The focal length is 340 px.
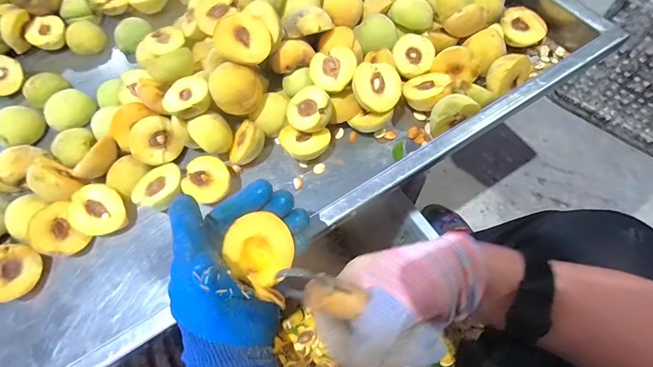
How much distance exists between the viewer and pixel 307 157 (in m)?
0.42

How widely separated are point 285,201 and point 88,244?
0.920 feet

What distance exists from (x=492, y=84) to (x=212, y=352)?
416 millimetres

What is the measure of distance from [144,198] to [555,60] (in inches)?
22.39

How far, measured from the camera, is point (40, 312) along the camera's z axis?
38.7cm

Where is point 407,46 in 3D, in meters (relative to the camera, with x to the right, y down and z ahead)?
(0.109, -0.185, 0.465)

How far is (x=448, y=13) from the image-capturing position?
0.47 meters

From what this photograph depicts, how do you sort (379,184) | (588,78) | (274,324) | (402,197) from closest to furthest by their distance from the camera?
(274,324)
(379,184)
(402,197)
(588,78)

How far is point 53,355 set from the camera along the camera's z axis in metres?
0.36

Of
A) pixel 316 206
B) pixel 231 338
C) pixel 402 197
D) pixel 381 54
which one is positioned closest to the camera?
pixel 231 338

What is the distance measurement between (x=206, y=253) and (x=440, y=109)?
0.30m

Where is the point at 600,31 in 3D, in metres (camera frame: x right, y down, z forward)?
(0.349, -0.194, 0.437)

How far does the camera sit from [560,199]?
0.81m

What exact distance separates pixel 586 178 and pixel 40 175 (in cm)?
104.9

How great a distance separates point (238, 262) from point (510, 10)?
19.84 inches

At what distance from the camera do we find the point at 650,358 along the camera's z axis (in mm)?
235

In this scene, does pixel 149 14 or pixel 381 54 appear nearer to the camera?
pixel 381 54

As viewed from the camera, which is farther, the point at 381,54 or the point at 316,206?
the point at 381,54

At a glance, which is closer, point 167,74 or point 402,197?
point 167,74

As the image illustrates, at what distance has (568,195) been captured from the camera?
816 millimetres

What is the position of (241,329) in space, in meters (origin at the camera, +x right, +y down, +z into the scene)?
(-0.061, 0.104, 0.246)

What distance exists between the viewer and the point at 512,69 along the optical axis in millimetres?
408

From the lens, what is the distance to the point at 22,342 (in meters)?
0.37
